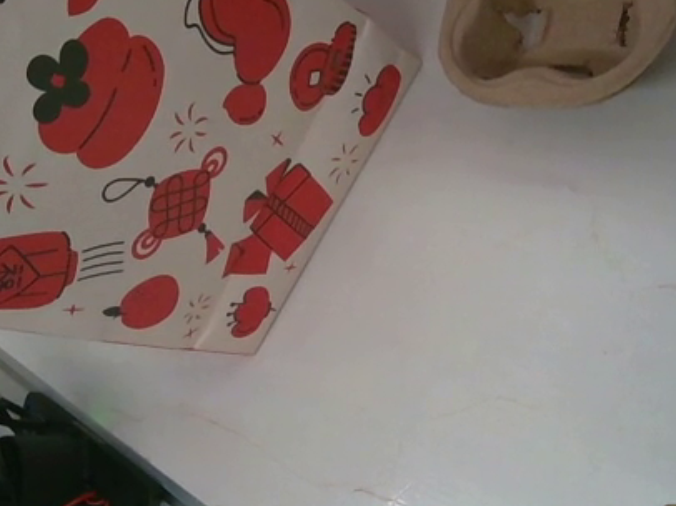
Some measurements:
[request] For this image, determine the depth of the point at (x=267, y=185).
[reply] 36.1cm.
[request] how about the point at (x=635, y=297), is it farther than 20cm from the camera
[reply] Yes.
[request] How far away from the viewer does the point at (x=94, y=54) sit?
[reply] 26.0cm.
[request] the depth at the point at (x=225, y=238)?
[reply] 36.2cm.
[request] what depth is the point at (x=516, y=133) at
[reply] 34.8cm.
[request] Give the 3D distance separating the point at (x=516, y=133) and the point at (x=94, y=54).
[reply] 20.9cm.
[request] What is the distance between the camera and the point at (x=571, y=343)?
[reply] 30.9cm.
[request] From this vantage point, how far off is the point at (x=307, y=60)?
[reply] 33.8cm.
